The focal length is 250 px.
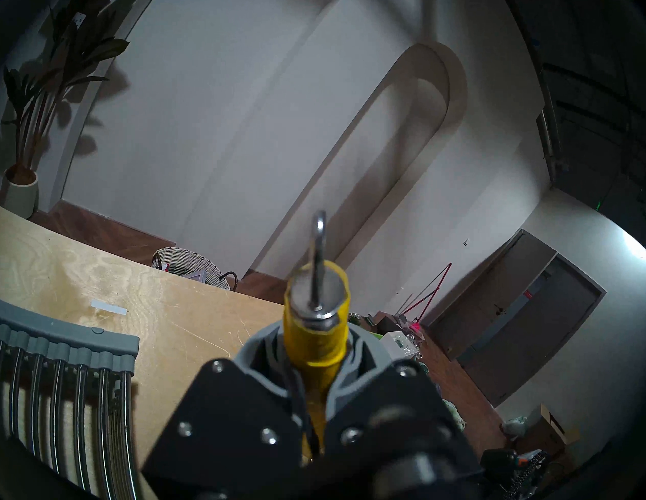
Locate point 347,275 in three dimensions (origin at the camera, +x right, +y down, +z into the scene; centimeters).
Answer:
(22.1, 23.0, 225.7)

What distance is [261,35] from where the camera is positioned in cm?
119.0

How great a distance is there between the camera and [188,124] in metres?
1.31

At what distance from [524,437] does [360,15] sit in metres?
4.39

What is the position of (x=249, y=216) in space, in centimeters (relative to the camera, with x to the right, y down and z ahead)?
(-47.8, -21.8, 158.4)

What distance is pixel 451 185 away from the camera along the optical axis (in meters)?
2.14

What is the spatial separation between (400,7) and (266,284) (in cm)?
210.0

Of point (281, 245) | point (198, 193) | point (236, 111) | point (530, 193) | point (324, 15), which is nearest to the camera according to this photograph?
point (324, 15)

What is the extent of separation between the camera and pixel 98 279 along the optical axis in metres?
0.28

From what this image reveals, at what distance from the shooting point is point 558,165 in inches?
115.39

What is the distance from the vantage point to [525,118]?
206.1 cm

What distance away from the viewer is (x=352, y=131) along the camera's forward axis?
172.4 cm

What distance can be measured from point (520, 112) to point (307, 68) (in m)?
2.12

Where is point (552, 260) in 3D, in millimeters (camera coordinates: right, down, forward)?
(3354, 166, 3159)

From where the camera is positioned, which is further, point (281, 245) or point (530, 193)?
point (530, 193)

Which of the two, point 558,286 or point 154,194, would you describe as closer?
point 154,194

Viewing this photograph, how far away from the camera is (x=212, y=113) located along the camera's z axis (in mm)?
1328

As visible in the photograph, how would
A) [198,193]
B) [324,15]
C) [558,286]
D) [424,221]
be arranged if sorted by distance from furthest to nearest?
1. [558,286]
2. [424,221]
3. [198,193]
4. [324,15]

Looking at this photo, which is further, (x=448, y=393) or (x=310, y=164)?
(x=448, y=393)

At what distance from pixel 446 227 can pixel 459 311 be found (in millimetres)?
1982

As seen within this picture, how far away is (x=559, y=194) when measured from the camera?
3.29 m

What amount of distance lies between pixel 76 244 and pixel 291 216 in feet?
5.40

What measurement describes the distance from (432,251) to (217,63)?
2.43m
